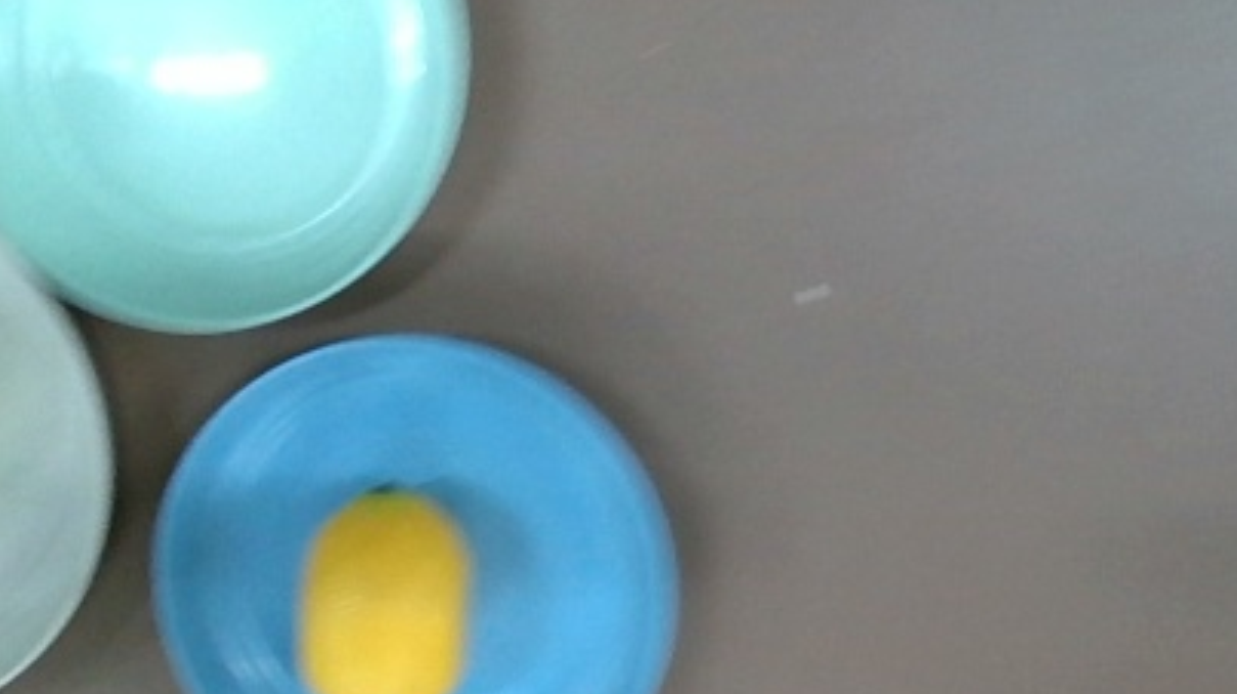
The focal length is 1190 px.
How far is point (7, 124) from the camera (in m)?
0.424
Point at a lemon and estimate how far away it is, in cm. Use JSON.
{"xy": [385, 609], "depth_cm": 41.9}
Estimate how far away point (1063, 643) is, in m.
0.479
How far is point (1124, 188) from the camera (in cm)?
44.5
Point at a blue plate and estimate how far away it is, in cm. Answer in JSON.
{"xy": [560, 545], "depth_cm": 46.8}
